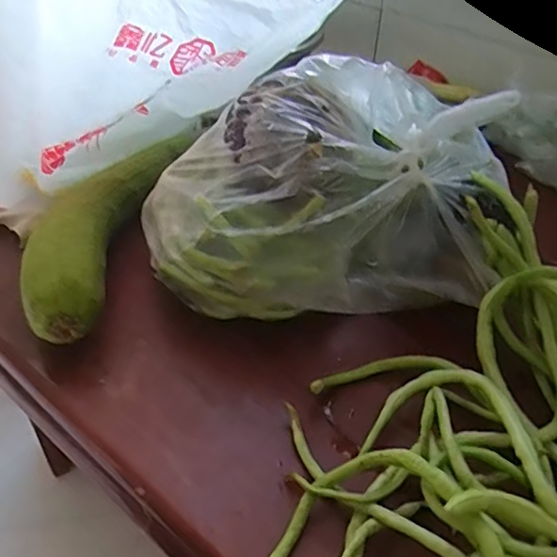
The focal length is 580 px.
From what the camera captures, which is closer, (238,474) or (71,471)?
(238,474)

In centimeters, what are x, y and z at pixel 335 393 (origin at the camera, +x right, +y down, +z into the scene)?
(4.3, 8.6, 43.2)

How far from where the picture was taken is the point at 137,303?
50.9cm

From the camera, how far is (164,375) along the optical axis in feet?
1.441

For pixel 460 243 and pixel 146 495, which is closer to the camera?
pixel 146 495

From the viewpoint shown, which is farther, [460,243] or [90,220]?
[90,220]

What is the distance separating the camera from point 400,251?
0.448 meters

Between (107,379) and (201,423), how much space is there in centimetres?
7.9

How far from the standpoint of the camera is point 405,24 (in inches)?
30.70

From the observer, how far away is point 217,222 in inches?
16.70

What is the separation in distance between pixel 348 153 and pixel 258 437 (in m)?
0.215

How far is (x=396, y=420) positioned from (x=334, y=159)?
7.67 inches

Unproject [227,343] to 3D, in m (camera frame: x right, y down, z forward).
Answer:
(-0.042, 0.053, 0.469)

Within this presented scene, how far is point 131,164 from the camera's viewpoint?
0.582 metres

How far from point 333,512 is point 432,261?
0.202 m

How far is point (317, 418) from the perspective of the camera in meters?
0.424

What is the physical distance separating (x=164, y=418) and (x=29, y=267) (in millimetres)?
156

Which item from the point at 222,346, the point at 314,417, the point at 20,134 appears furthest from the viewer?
the point at 20,134

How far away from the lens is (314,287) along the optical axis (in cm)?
43.7

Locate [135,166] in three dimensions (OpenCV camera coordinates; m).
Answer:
(-0.143, -0.113, 0.580)

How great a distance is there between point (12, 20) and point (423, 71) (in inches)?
22.19

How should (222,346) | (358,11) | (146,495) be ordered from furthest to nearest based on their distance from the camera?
1. (358,11)
2. (222,346)
3. (146,495)

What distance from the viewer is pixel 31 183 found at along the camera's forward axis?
1.836ft
